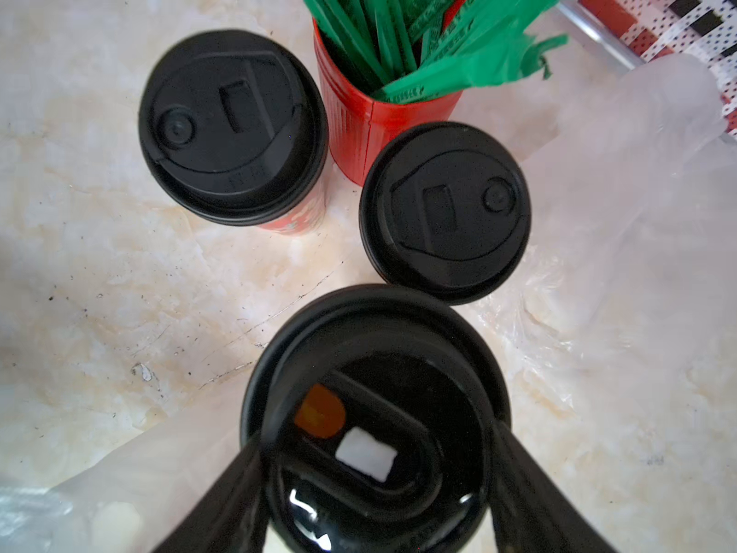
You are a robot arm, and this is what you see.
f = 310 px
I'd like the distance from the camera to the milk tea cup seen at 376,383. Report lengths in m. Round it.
Approximately 0.09m.
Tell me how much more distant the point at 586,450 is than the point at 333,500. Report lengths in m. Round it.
Something like 0.25m.
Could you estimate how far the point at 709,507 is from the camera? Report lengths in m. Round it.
0.35m from the camera.
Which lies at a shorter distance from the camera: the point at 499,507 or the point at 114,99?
Going with the point at 499,507.
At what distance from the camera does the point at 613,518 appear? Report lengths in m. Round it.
Estimated at 0.34m.
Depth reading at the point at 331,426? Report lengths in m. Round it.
The depth is 0.09m.
